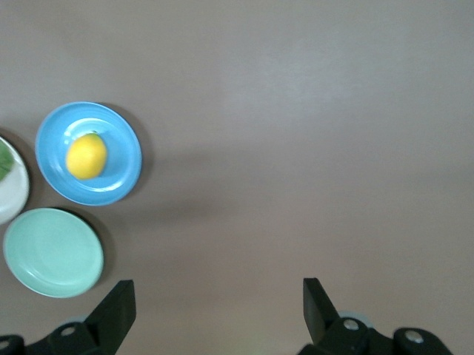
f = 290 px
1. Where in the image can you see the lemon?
(86, 155)
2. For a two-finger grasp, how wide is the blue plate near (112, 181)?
20.1 cm
